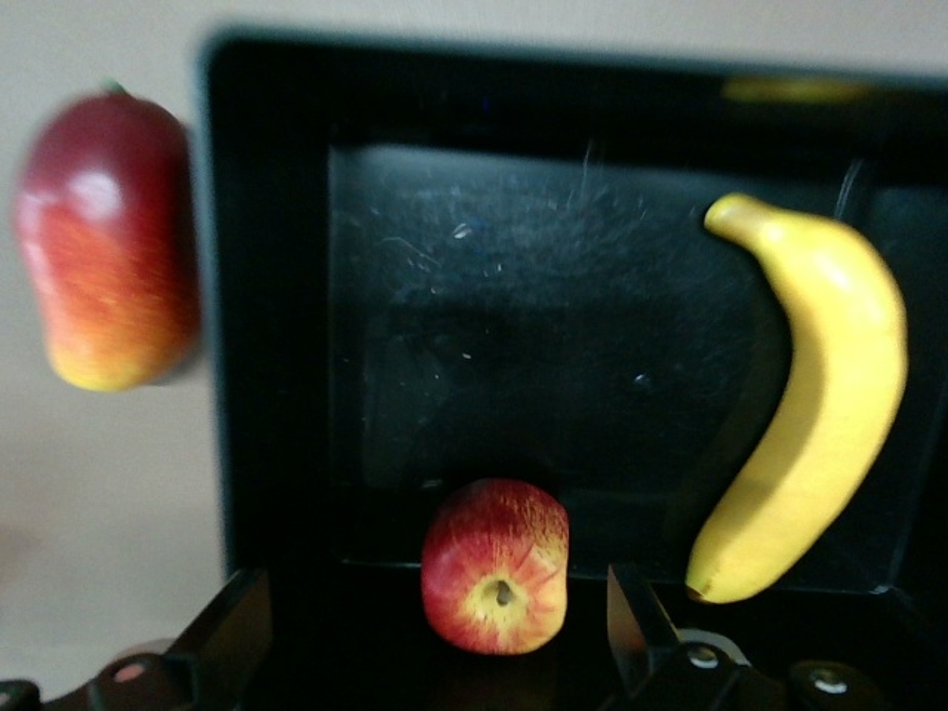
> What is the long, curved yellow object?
It is a banana.
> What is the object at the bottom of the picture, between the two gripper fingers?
It is a red and yellow apple.
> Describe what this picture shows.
A gripper is over a black bin holding an apple and a banana, with a red and yellow mango-like fruit on the pale surface to the left of the bin.
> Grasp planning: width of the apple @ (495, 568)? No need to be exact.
~6cm
